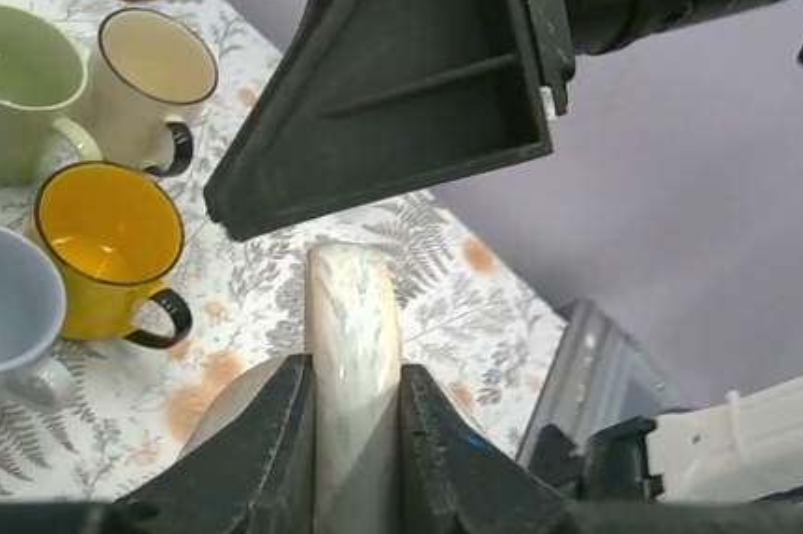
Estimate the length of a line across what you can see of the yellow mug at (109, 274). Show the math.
True span ≈ 11.0 cm
Edges: (100, 163), (115, 337)
Span in the image = √((115 - 100)² + (337 - 163)²) = 175 px
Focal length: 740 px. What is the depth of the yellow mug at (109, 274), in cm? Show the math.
Depth = focal length · true span / span in the image = 740 · 11.0 / 175 = 46.5 cm
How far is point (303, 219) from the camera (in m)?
0.178
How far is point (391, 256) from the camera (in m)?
0.683
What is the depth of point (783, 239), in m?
0.693
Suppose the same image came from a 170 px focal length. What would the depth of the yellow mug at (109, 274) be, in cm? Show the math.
Depth = focal length · true span / span in the image = 170 · 11.0 / 175 = 10.7 cm
